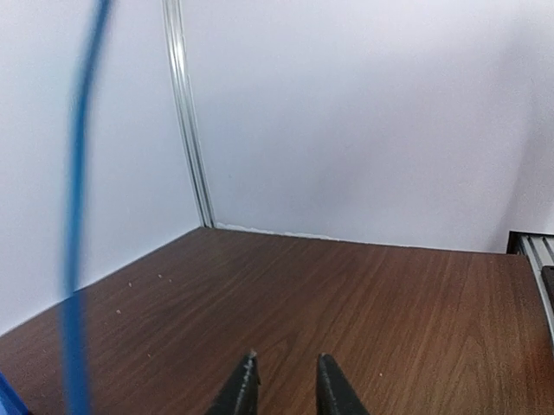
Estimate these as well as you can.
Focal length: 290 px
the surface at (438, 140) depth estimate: 422 mm
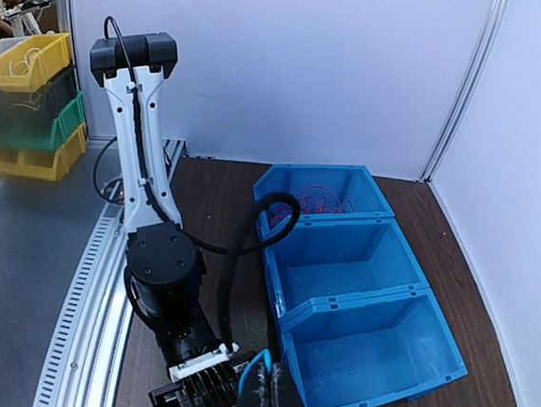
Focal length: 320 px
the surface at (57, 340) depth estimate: 399 mm
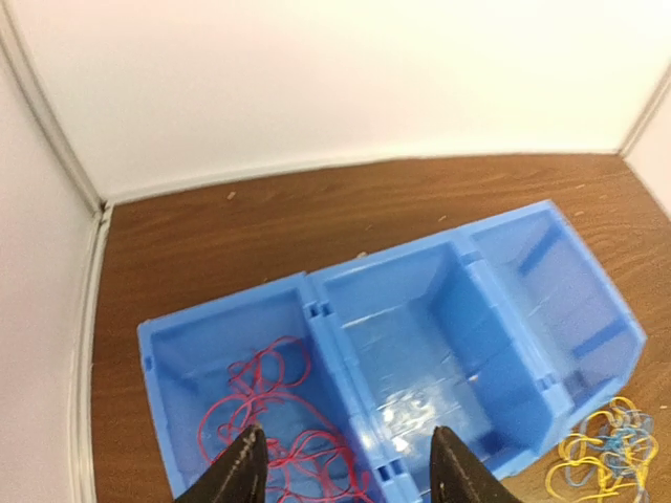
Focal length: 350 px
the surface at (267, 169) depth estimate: 541 mm
